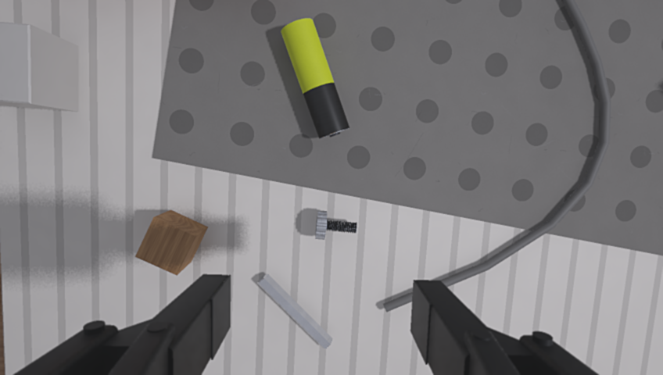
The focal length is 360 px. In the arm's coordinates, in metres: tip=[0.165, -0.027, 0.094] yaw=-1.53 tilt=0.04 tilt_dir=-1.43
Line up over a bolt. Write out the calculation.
Bolt: pixel (331, 226)
Going straight down, the gripper lands at: (316, 237)
Offset right in the picture ≈ 0.010 m
Offset up in the picture ≈ 0.008 m
Picture right, in the arm's axes = (cos(yaw), sin(yaw)) = (cos(-1.53), sin(-1.53)) = (0.041, -0.999)
Picture up, in the arm's axes = (-sin(yaw), cos(yaw)) = (0.999, 0.041)
Move = offset right × picture right + offset up × picture up = 0.010 × (0.041, -0.999) + 0.008 × (0.999, 0.041) = (0.008, -0.010) m
New position = tip + move = (0.165, -0.027) + (0.008, -0.010) = (0.173, -0.037) m
Length of the move = √(0.008² + (-0.010)²) = 0.013 m
Lined up before the move (within 0.02 m)? 0.013 < 0.02, so yes
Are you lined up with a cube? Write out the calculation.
Cube: pixel (171, 241)
Going straight down, the gripper lands at: (316, 237)
Offset right in the picture ≈ -0.087 m
Offset up in the picture ≈ -0.001 m
Picture right, in the arm's axes = (cos(yaw), sin(yaw)) = (cos(-1.53), sin(-1.53)) = (0.041, -0.999)
Picture up, in the arm's axes = (-sin(yaw), cos(yaw)) = (0.999, 0.041)
Move = offset right × picture right + offset up × picture up = -0.087 × (0.041, -0.999) + (-0.001) × (0.999, 0.041) = (-0.005, 0.087) m
New position = tip + move = (0.165, -0.027) + (-0.005, 0.087) = (0.160, 0.060) m
Length of the move = √((-0.005)² + 0.087²) = 0.087 m
Lined up (within 0.02 m)? 0.087 ≥ 0.02, so no
